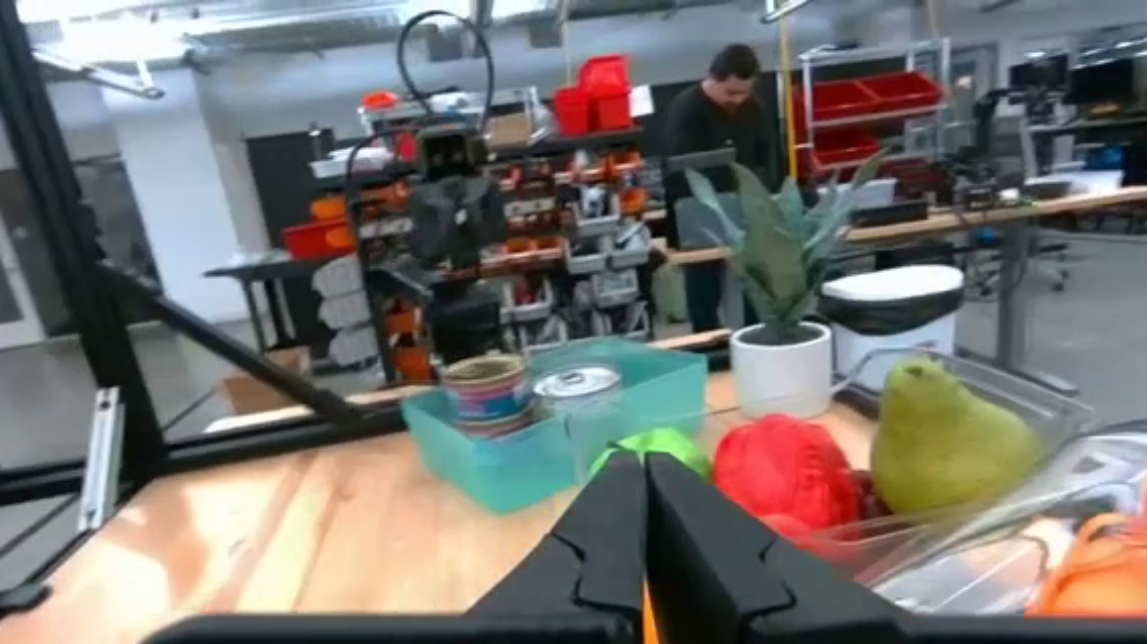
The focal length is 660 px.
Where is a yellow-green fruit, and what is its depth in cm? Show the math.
Position in the image: (956, 447)
Edges: (901, 512), (976, 397)
Size in the image = √((976 − 901)² + (512 − 397)²) = 137 px
Actual size ≈ 7.2 cm
Depth = focal length × actual size / size in the image = 660 × 7.2 / 137 = 34.7 cm
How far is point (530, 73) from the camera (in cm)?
476.3
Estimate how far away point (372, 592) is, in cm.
44.9
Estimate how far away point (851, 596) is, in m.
0.06
